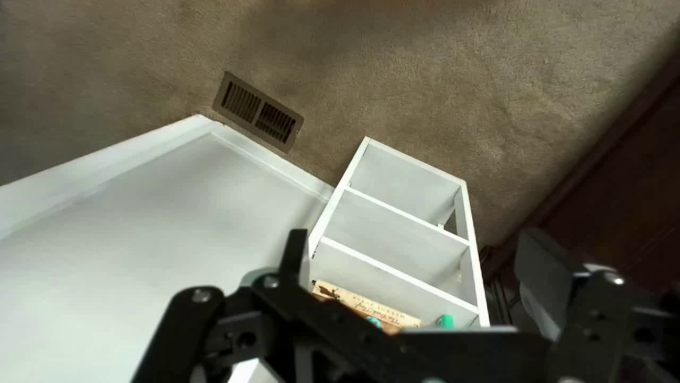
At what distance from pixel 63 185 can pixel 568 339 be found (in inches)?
34.71

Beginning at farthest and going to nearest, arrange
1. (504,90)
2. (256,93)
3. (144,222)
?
(256,93) > (504,90) > (144,222)

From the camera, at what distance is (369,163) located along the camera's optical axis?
3.759 ft

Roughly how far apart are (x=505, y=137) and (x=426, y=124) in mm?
213

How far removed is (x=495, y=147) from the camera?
1075mm

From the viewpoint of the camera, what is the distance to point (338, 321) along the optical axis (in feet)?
0.30

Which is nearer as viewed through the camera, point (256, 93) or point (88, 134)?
point (256, 93)

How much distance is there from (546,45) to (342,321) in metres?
1.06

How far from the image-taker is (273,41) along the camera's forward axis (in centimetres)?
107.0

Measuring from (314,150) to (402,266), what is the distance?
1.563 ft

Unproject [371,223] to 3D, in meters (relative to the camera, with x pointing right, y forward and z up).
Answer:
(0.063, 0.859, -0.063)

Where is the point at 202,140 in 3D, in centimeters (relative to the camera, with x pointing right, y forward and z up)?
(-41.9, 115.9, 16.2)

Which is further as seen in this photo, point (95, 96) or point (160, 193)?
point (95, 96)

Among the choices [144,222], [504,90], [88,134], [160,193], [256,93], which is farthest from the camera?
[88,134]

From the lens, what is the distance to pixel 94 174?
2.648 feet

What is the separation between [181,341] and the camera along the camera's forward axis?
0.09 metres

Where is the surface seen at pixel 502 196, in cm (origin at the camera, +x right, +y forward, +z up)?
(46.2, 113.1, -0.6)

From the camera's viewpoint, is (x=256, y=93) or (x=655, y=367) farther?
(x=256, y=93)

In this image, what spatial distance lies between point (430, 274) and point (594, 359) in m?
0.83

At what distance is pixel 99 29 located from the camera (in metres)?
1.15

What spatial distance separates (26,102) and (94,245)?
0.97m

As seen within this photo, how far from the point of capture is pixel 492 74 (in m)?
1.00

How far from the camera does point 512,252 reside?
1121 mm
